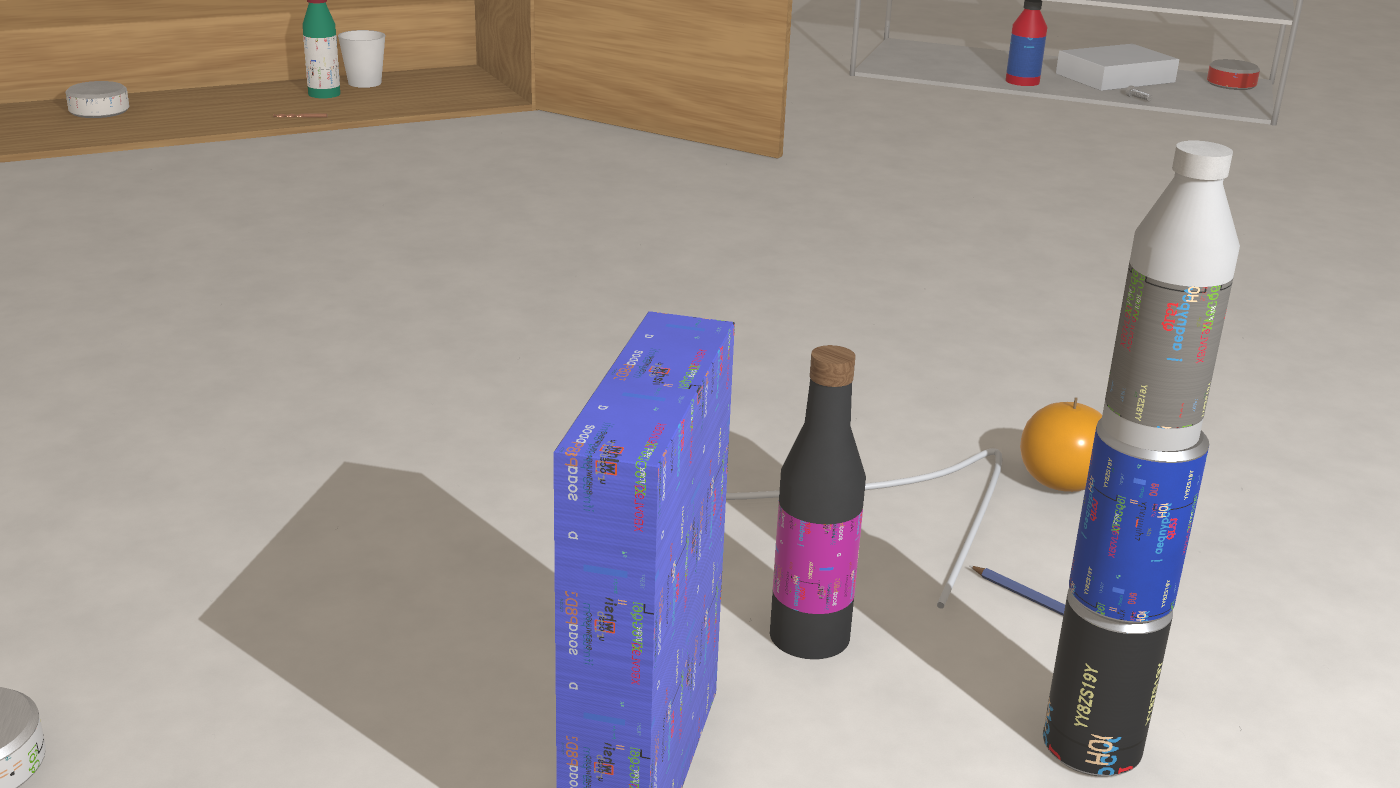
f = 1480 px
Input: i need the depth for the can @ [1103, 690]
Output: It's roughly 37.0 inches from the lens.
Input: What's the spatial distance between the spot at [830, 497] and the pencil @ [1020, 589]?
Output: 9.0 inches
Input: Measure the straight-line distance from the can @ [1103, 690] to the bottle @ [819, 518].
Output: 8.6 inches or so.
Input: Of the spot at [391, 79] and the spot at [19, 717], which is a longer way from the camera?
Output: It would be the spot at [391, 79].
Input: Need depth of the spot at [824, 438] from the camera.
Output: Somewhere near 39.7 inches.
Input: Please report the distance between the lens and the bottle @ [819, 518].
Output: I'd say 40.2 inches.
